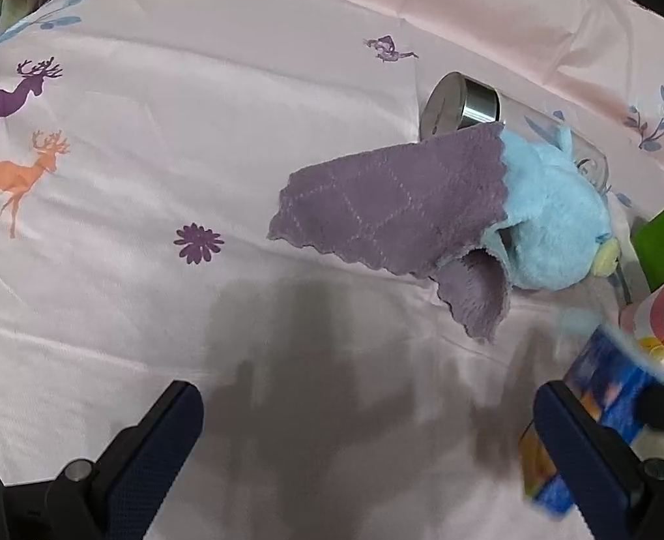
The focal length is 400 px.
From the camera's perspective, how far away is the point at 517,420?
7.47 inches

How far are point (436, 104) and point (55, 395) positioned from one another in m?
0.298

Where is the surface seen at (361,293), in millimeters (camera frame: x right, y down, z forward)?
(15, 12, 203)

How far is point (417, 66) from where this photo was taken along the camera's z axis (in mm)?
350

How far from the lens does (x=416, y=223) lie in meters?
0.214

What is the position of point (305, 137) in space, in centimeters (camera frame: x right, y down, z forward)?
(-1.8, -8.6, 25.0)

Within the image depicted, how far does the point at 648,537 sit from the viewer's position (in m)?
0.039

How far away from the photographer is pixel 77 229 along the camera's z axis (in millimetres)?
172

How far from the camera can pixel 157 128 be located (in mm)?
218

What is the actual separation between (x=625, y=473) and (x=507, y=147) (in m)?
0.193

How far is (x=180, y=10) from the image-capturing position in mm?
288

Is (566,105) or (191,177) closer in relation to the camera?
(191,177)

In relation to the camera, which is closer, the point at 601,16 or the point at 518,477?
the point at 518,477

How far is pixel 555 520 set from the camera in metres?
0.161

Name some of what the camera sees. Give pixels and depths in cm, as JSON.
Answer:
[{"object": "purple cloth", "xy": [399, 210], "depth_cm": 22.0}, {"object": "pink sheet", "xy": [177, 301], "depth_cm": 17.3}]

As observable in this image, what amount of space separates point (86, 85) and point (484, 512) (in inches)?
13.74

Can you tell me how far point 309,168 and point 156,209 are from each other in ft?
0.292

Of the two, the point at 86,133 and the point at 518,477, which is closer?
the point at 518,477
